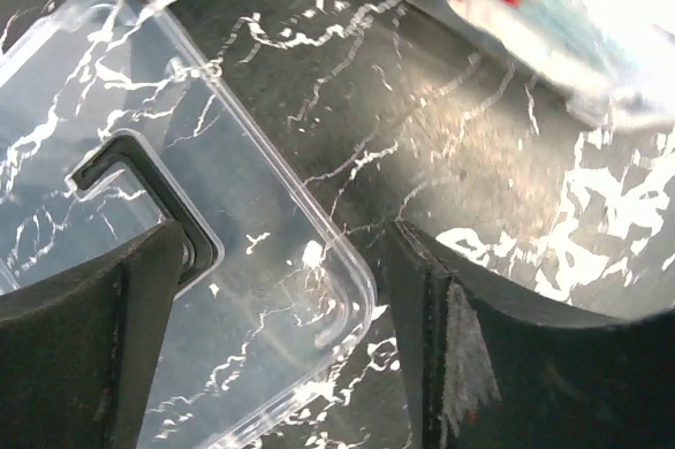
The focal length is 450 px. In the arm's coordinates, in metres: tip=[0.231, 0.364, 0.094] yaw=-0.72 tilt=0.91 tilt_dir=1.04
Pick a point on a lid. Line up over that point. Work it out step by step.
Lid: pixel (103, 129)
Where the gripper would land: (321, 212)
Offset right in the picture ≈ -0.118 m
Offset up in the picture ≈ 0.042 m
Picture right, in the arm's axes = (cos(yaw), sin(yaw)) = (cos(-0.72), sin(-0.72)) = (0.752, -0.659)
Picture up, in the arm's axes = (-sin(yaw), cos(yaw)) = (0.659, 0.752)
Move = offset right × picture right + offset up × picture up = -0.118 × (0.752, -0.659) + 0.042 × (0.659, 0.752) = (-0.061, 0.109) m
Goal = tip + move = (0.231, 0.364) + (-0.061, 0.109) = (0.170, 0.473) m
Length of the move = √((-0.061)² + 0.109²) = 0.125 m
Lined up to begin with (within 0.02 m)? 0.125 ≥ 0.02, so no
